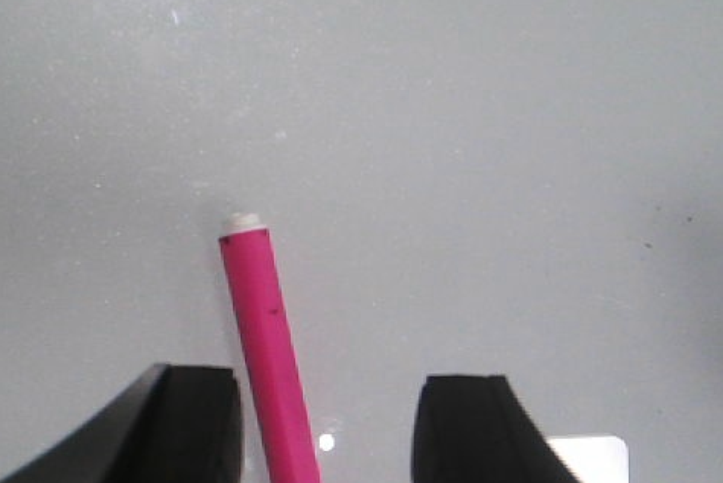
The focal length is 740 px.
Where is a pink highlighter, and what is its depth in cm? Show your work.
Pixel: (247, 246)
Endpoints: (258, 417), (305, 407)
Apparent size = sqrt((305 - 258)^2 + (417 - 407)^2) = 48 px
True size: about 1.5 cm
Depth = focal length * true size / apparent size = 740 * 1.5 / 48 = 23.1 cm
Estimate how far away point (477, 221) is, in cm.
25.0
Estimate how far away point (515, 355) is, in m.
0.250
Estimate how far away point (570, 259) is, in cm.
25.3
